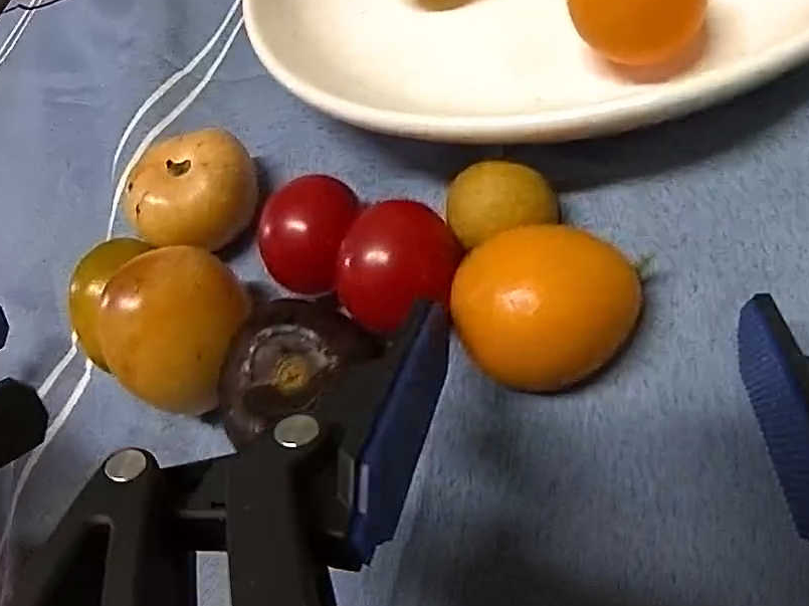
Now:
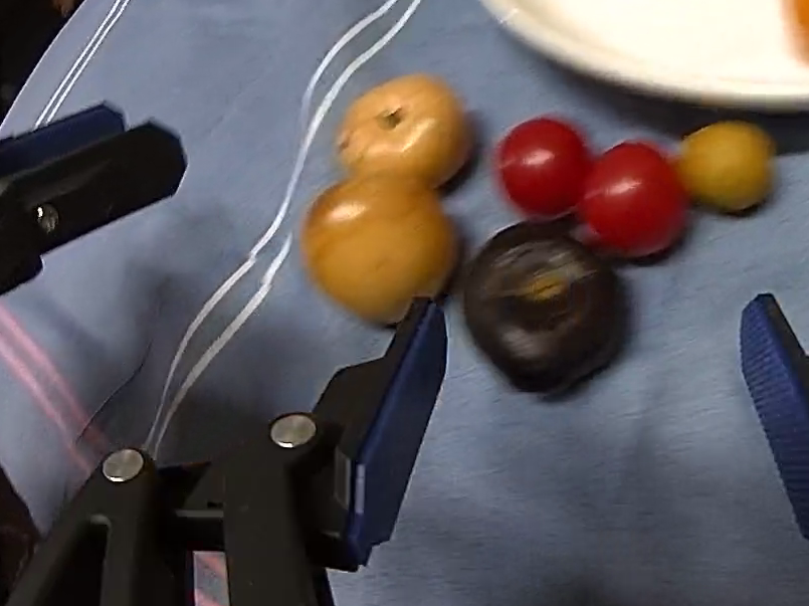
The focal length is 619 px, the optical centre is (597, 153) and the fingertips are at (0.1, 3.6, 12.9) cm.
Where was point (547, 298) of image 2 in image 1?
[296, 388]
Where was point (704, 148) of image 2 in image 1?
[464, 198]
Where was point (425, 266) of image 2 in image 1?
[202, 342]
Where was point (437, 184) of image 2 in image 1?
[216, 248]
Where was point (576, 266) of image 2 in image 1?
[322, 351]
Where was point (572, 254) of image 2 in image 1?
[319, 336]
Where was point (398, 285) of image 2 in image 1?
[178, 366]
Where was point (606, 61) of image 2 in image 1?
[365, 103]
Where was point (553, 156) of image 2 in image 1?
[309, 222]
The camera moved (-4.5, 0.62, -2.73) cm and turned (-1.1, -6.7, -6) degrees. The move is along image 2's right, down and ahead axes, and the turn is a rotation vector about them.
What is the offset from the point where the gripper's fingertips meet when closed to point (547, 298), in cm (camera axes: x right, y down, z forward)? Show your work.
Match in image 1: (296, 388)
Lens distortion: too large to triangulate
Depth by eye ≈ 15.4 cm
Right of the camera = (x - centre x) × depth / focal length = (547 - 597) × 15.4 / 619 = -1.2 cm
Down from the camera = (y - centre y) × depth / focal length = (298 - 153) × 15.4 / 619 = 3.6 cm
Offset = (right, down, depth) - fingertips = (-1.2, 3.6, 15.4) - (0.1, 3.6, 12.9) = (-1.3, 0.0, 2.5) cm
Between the fingers? no
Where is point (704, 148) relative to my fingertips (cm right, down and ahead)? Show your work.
Match in image 1: (464, 198)
Lens distortion: small
Corrected for the turn = (464, 198) rotated by (1.1, 6.7, 6) degrees = (535, 175)
Shift in x = 535 - 704 = -169 px
Pixels from centre = 535 - 597 = -62 px
Depth = (focal length × move right - pixels from centre × move ahead) / shift = (619 × (-4.5) - (-62) × (-2.73)) / (-169) = (-2785.5 - 169.26) / (-169) = -2954.76 / (-169) = 17.5 cm
Right of the camera = (x - centre x) × depth / focal length = (704 - 597) × 17.5 / 619 = 3.0 cm
Down from the camera = (y - centre y) × depth / focal length = (148 - 153) × 17.5 / 619 = -0.1 cm
Offset = (right, down, depth) - fingertips = (3.0, -0.1, 17.5) - (0.1, 3.6, 12.9) = (2.9, -3.7, 4.6) cm
Between the fingers? no
